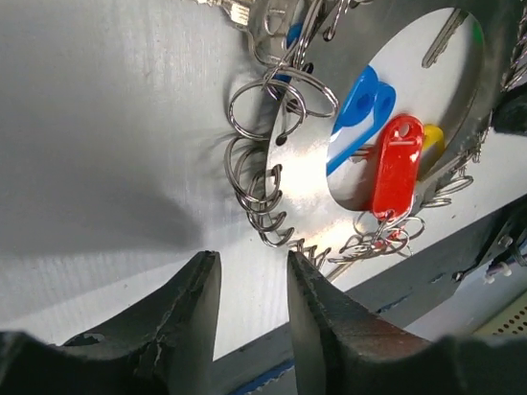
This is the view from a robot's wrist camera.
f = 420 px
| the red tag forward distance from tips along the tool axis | 2.3 in |
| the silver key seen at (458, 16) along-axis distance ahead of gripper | 3.1 in |
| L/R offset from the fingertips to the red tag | 2.5 in right |
